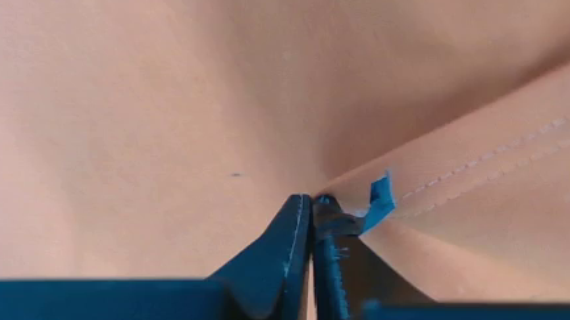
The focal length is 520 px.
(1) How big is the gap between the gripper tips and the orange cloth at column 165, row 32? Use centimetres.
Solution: 6.9 cm
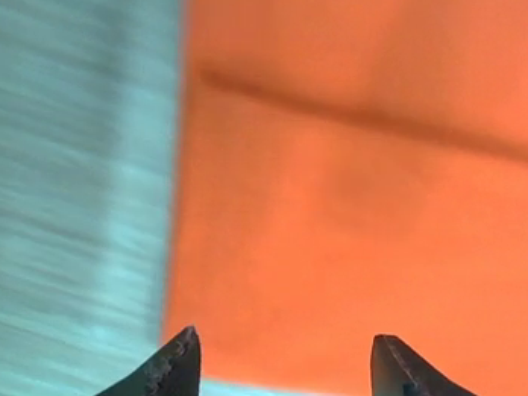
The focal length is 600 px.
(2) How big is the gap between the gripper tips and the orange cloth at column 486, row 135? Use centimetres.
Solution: 11.5 cm
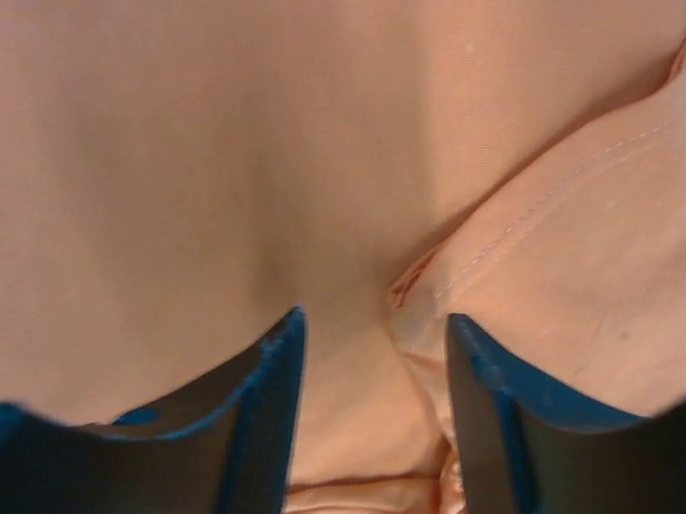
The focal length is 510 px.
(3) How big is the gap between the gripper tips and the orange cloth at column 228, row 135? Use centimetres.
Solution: 6.6 cm
